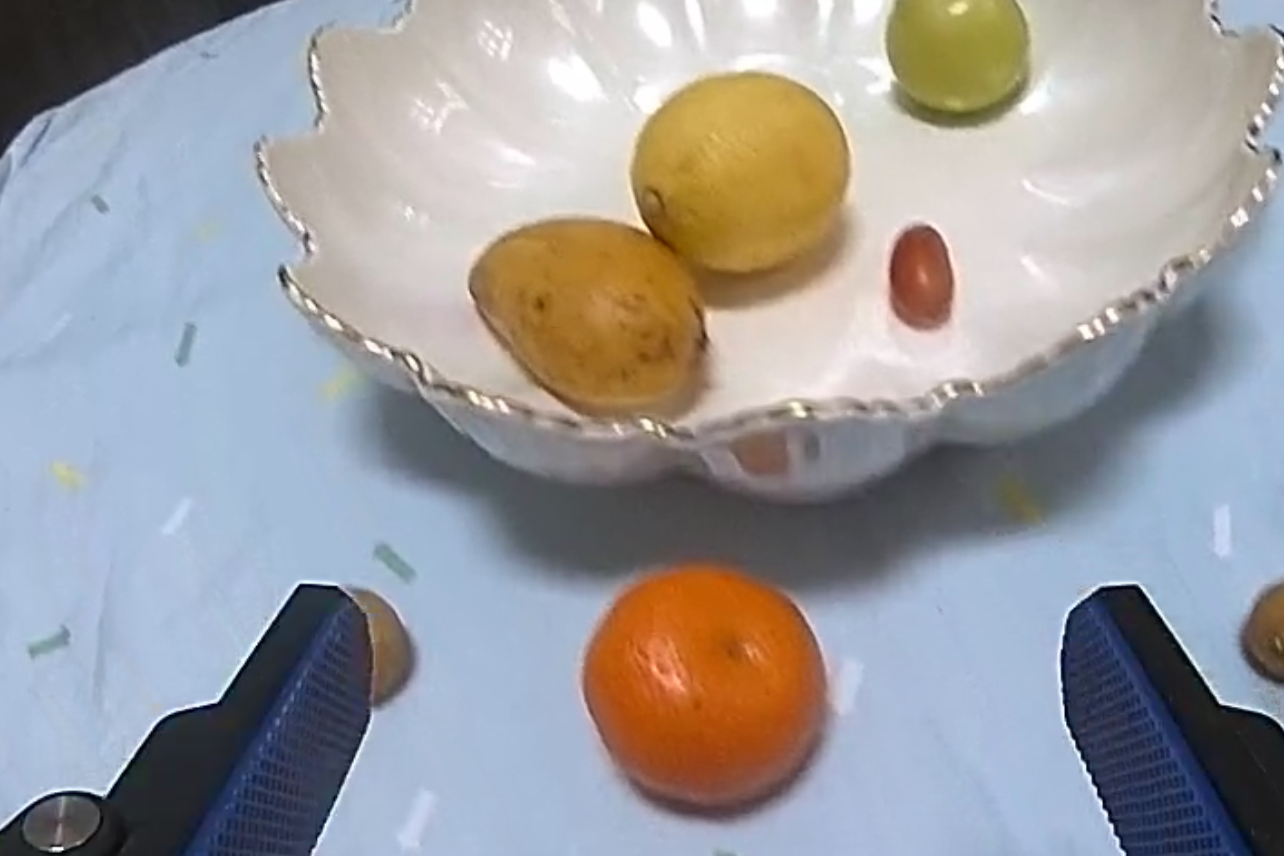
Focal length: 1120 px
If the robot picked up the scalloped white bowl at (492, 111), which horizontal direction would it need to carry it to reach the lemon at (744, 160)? right
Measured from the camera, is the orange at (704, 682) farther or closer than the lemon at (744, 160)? closer
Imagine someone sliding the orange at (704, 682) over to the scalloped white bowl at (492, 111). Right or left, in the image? left
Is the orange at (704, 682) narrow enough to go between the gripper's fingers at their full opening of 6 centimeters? Yes.
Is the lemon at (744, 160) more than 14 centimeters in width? No.
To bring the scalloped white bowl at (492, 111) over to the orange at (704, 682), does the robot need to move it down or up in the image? down
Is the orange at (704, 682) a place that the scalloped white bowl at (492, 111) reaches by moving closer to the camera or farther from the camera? closer
